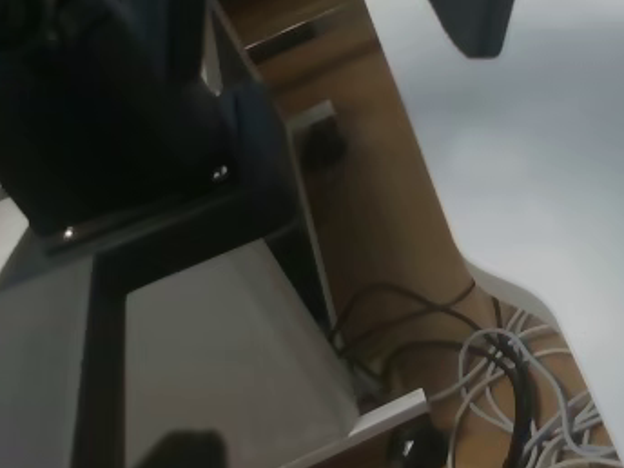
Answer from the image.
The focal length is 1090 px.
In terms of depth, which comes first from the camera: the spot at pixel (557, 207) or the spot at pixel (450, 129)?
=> The spot at pixel (557, 207).
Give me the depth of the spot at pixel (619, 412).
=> 35.1 cm.
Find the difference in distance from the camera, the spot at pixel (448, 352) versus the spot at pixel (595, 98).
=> 74.5 cm.
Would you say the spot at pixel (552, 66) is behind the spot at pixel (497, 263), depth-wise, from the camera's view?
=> Yep.
